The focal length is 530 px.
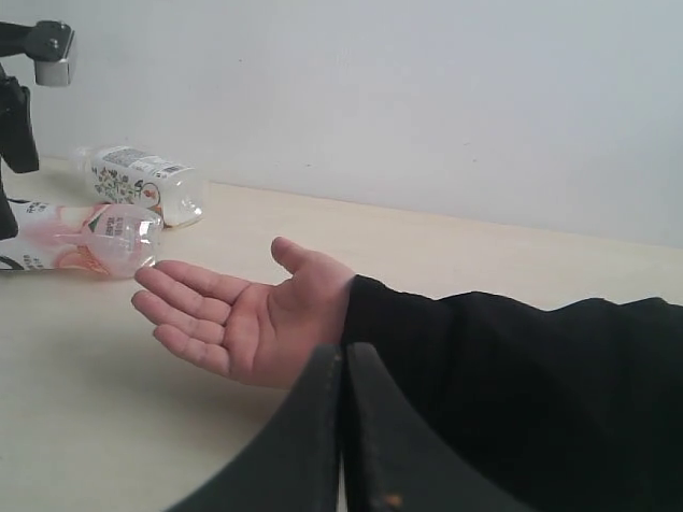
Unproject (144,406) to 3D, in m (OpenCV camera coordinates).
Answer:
(-0.135, 0.103, 0.371)

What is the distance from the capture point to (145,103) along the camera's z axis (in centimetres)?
68.5

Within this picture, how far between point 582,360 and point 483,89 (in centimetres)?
44.3

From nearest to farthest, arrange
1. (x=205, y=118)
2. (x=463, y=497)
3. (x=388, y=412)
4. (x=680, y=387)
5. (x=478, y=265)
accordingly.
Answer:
1. (x=463, y=497)
2. (x=388, y=412)
3. (x=680, y=387)
4. (x=478, y=265)
5. (x=205, y=118)

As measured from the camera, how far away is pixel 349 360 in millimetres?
106

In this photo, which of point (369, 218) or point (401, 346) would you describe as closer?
point (401, 346)

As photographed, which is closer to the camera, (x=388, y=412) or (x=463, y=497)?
(x=463, y=497)

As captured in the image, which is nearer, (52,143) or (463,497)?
(463,497)

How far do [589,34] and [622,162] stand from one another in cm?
16.0

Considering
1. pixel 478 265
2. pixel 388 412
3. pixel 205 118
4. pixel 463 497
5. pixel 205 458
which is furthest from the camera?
pixel 205 118

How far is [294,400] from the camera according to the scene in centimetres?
9.0

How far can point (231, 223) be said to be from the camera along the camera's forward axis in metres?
0.616

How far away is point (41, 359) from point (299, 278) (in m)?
0.221

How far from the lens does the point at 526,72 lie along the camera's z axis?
0.597 meters

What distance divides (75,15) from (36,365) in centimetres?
45.2

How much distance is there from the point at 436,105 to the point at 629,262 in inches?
11.60

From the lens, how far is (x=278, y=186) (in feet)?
2.367

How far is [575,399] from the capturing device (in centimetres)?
23.9

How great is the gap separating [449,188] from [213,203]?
0.301 meters

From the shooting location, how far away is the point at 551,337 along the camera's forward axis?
0.844 feet

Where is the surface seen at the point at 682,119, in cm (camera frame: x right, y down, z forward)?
(38.6, -15.4, 60.1)

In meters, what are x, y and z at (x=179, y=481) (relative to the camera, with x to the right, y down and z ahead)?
(-0.097, 0.134, 0.325)

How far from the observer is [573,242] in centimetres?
66.7
